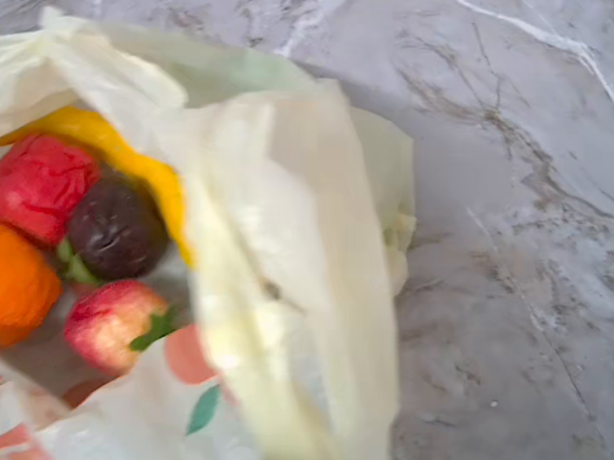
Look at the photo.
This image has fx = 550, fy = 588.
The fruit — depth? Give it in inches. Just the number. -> 13.4
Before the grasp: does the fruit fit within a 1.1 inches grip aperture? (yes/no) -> No.
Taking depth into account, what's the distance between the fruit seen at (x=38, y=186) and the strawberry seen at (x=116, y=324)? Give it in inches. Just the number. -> 3.9
